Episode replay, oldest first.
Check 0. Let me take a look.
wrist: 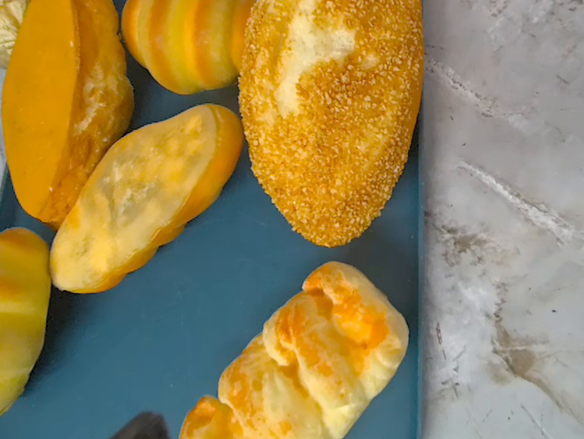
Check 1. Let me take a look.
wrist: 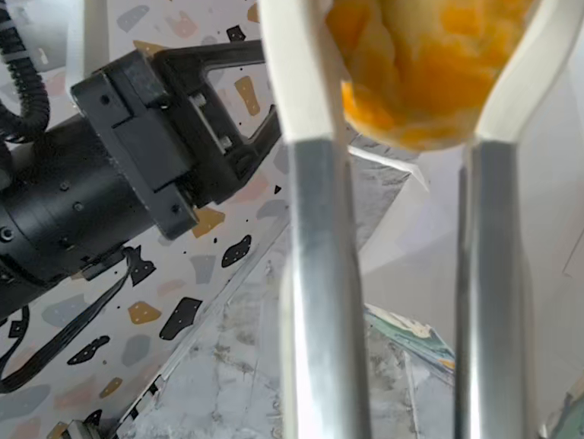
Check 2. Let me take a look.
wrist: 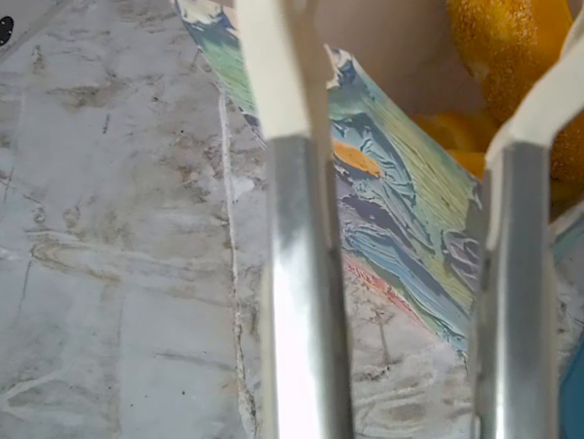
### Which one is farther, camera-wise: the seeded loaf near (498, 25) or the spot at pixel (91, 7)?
The spot at pixel (91, 7)

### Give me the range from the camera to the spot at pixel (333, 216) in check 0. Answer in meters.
0.253 meters

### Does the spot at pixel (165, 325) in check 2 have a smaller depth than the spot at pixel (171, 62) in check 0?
No

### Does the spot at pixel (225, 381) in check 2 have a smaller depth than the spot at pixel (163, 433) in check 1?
Yes

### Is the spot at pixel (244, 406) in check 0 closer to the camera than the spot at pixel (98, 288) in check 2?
Yes

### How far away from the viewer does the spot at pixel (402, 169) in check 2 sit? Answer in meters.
0.134 meters

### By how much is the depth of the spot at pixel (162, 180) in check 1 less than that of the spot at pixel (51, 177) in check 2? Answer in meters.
0.250 meters

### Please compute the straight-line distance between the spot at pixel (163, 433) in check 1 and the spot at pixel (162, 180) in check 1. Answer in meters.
0.474 meters

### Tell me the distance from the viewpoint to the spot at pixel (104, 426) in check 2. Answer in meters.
0.392 meters

